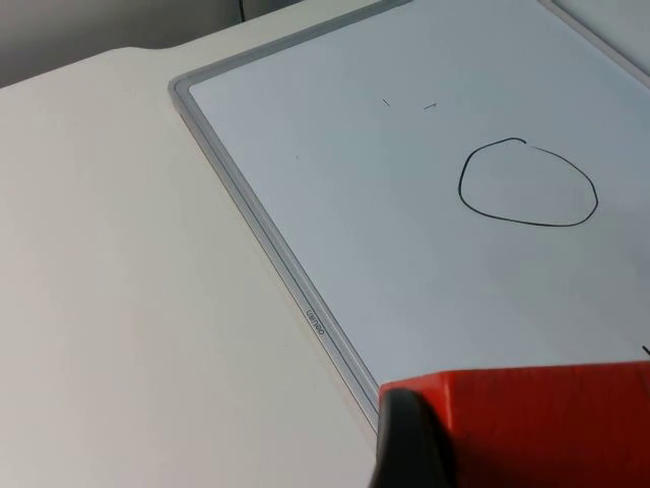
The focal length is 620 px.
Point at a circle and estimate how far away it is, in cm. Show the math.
Position in the image: (528, 183)
Edge pixels: (461, 171), (596, 193)
Size in pixels = sqrt((596 - 461)^2 + (193 - 171)^2) = 137 px
Real size ≈ 10.7 cm
Depth = focal length * real size / size in pixels = 620 * 10.7 / 137 = 48.4 cm
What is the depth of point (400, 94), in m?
0.57
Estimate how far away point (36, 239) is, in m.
0.49
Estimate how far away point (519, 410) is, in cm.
11.3
